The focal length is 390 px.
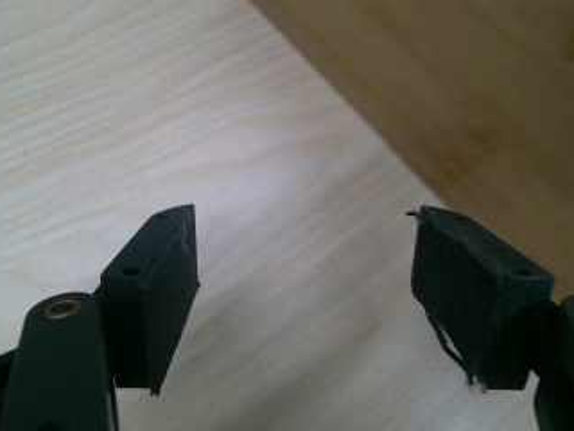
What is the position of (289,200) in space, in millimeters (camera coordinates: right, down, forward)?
(1, -5, 135)

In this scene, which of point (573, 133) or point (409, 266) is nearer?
point (573, 133)

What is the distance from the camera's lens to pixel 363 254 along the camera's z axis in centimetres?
12.8

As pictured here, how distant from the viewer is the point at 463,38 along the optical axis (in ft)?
0.33

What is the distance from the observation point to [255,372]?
11.0 centimetres

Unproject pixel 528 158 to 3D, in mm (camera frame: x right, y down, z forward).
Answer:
(64, -15, 104)

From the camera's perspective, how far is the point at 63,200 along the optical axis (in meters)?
0.13

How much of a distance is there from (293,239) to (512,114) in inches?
2.79

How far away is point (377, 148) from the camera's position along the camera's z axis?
0.15 metres

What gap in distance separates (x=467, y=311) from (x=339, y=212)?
0.206 feet

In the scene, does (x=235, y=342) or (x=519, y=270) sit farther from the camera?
(x=235, y=342)

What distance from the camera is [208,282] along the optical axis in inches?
4.73

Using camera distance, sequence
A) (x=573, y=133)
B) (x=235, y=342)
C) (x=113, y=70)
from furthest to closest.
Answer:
(x=113, y=70) → (x=235, y=342) → (x=573, y=133)

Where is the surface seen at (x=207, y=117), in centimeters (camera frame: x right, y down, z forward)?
(-3.1, -3.8, 14.9)

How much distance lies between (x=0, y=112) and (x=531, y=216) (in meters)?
0.18

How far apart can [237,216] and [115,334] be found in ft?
0.22

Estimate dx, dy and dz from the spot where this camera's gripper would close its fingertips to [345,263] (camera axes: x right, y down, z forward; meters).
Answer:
(0.012, 0.009, 0.014)

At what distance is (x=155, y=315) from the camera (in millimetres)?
71

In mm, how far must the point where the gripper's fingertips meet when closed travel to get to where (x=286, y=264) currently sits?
17

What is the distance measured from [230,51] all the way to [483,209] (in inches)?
4.64

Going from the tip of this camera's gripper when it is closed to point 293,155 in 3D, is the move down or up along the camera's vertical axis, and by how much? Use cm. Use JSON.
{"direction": "up", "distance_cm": 2.9}

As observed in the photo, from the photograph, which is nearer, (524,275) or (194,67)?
(524,275)

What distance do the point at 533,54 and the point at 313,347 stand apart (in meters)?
0.09

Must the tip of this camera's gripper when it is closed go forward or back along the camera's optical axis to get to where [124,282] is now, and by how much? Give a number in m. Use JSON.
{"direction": "back", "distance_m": 0.047}

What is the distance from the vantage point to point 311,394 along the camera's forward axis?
0.355 ft

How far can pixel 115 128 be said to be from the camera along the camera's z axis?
14.3 centimetres

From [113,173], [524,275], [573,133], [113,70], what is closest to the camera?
[524,275]
